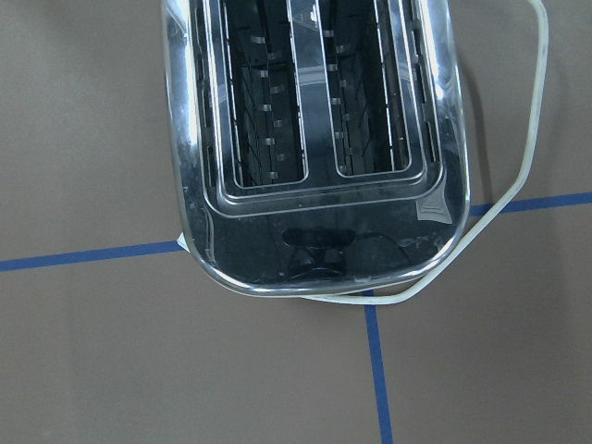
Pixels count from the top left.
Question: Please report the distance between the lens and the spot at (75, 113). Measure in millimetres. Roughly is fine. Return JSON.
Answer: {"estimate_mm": 427}

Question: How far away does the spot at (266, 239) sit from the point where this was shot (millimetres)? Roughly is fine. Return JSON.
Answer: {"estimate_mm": 219}

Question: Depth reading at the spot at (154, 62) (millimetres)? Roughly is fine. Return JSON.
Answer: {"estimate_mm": 428}

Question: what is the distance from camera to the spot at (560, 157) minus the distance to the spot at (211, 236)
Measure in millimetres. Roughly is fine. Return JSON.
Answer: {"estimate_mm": 178}

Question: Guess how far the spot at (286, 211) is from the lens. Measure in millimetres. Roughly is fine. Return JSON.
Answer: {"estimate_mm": 219}

